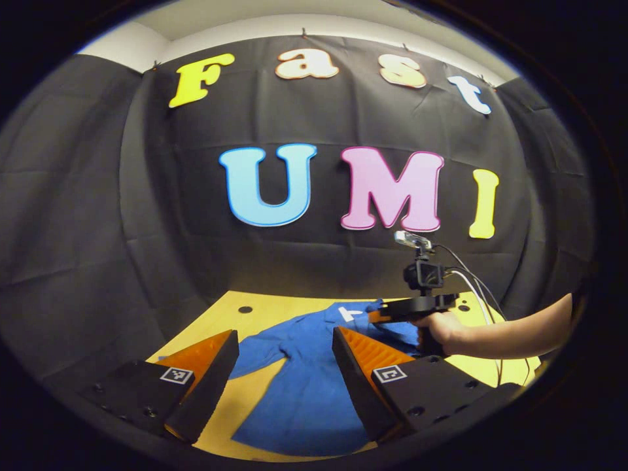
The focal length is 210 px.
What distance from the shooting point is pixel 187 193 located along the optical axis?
64.6 cm

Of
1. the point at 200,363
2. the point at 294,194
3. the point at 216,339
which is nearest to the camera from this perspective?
the point at 200,363

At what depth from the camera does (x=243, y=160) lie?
588mm

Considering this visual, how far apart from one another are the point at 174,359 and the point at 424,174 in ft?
2.38

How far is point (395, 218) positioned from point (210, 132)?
0.69m

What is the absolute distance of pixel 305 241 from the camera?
2.226ft

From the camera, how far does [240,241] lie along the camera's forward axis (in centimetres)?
69.2

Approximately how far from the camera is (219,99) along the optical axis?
0.52 m

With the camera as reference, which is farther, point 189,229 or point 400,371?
point 189,229

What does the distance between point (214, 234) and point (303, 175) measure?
39.7cm

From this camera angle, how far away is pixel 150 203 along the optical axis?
592 millimetres

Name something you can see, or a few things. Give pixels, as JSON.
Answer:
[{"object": "booth wall", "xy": [127, 197]}]

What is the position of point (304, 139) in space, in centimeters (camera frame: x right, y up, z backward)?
(-1.9, 32.9, -56.9)

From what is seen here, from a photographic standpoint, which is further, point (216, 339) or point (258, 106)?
point (258, 106)

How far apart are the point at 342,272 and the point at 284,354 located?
0.39 m

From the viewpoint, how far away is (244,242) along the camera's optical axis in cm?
69.3

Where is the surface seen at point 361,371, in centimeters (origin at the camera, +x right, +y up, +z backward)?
(2.6, -7.2, -7.8)

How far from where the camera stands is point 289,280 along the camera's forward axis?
0.74 m
